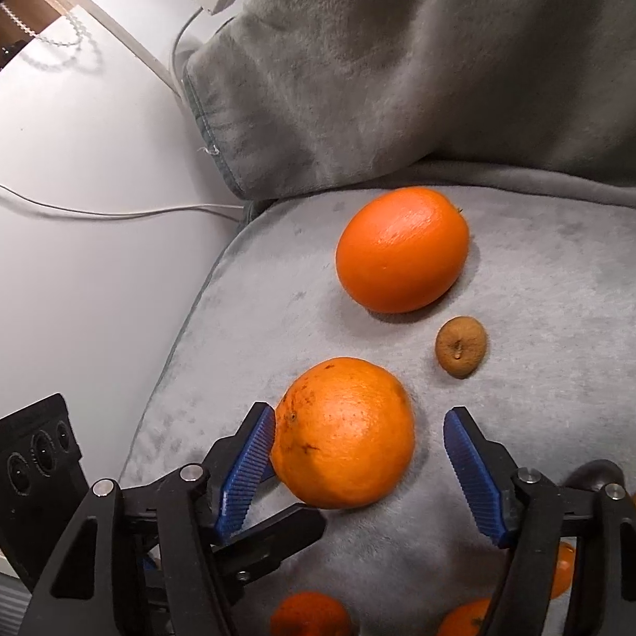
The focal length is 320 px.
need width of the kiwi at 462,339
Give it in inches. Use a full sentence. The physical width of the kiwi at 462,339 comes out to 1.1 inches.
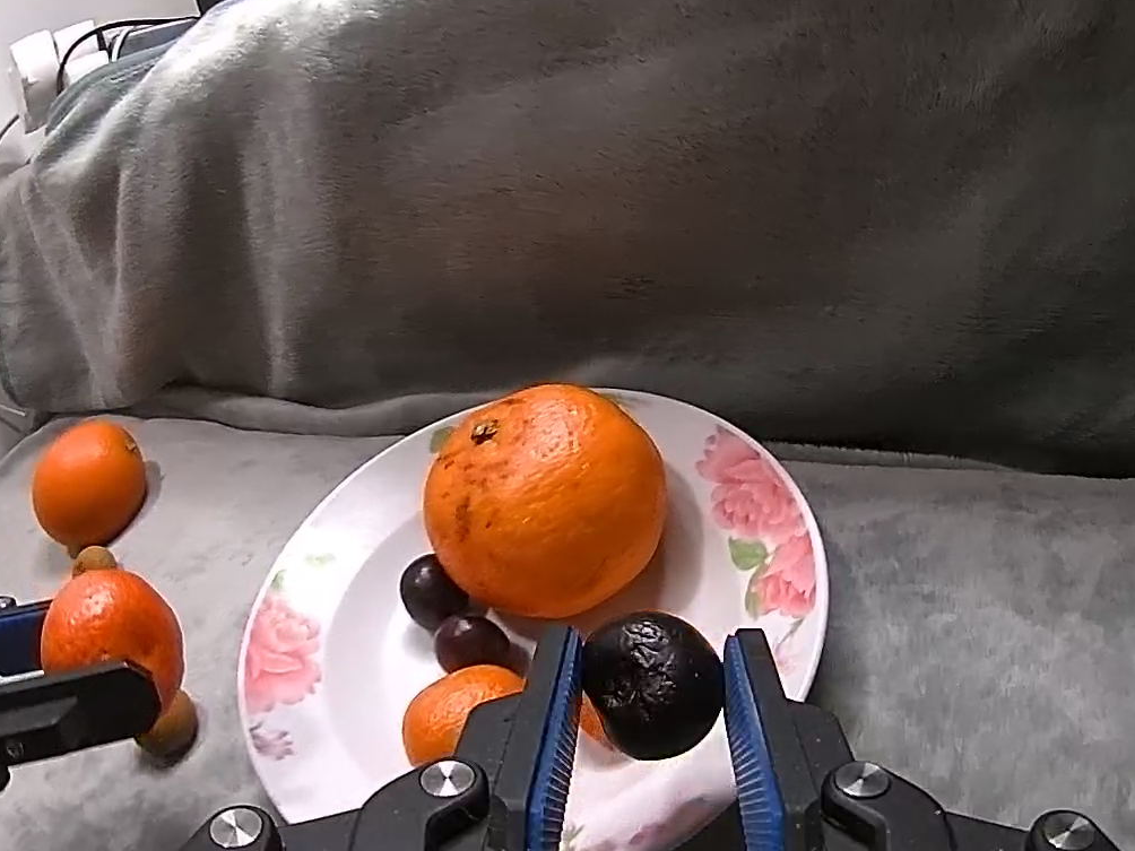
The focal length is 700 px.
need width of the dark fruit at 649,667
Give it in inches. Use a full sentence. The physical width of the dark fruit at 649,667 comes out to 0.9 inches.
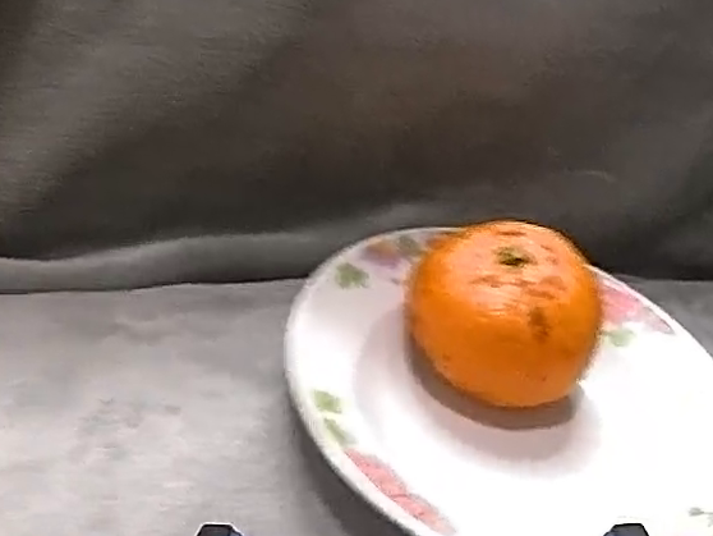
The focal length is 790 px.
need width of the small orange fruit at 505,305
Give it in inches. Use a full sentence. The physical width of the small orange fruit at 505,305 comes out to 2.7 inches.
